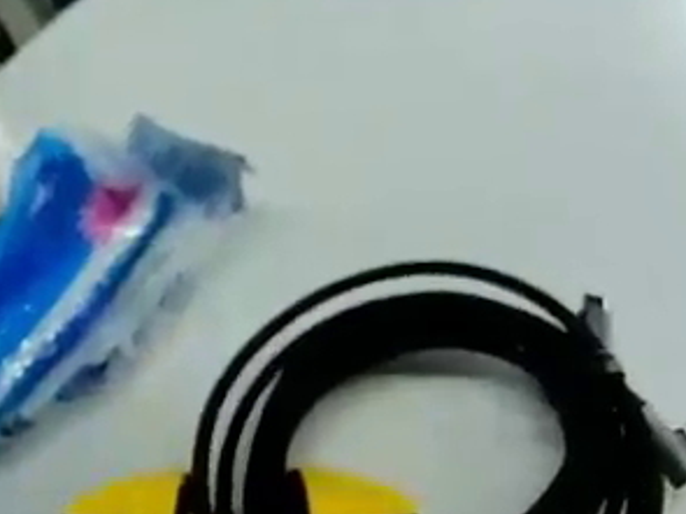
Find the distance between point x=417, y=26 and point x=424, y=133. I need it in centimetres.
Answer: Roughly 11.0 centimetres in a straight line.
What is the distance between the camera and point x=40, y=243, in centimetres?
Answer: Roughly 17.7 centimetres.
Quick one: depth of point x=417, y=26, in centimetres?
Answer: Maybe 27.4 centimetres.
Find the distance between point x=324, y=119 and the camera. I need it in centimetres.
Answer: Close to 22.9 centimetres.
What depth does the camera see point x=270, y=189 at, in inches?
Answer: Roughly 8.0 inches from the viewpoint.
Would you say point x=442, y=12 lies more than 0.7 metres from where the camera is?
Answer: no
